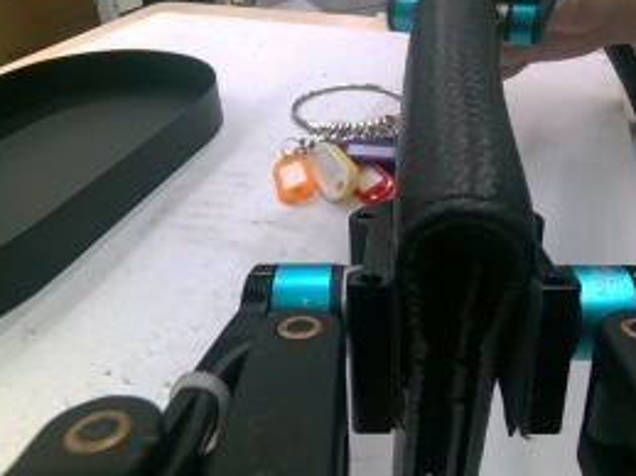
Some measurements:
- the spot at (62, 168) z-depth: 356 millimeters
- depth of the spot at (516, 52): 293 millimeters
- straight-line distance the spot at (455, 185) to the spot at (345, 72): 415 millimeters
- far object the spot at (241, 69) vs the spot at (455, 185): the spot at (241, 69)
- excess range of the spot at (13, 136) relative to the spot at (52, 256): 128 millimeters
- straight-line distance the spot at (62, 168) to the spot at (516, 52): 285 millimeters
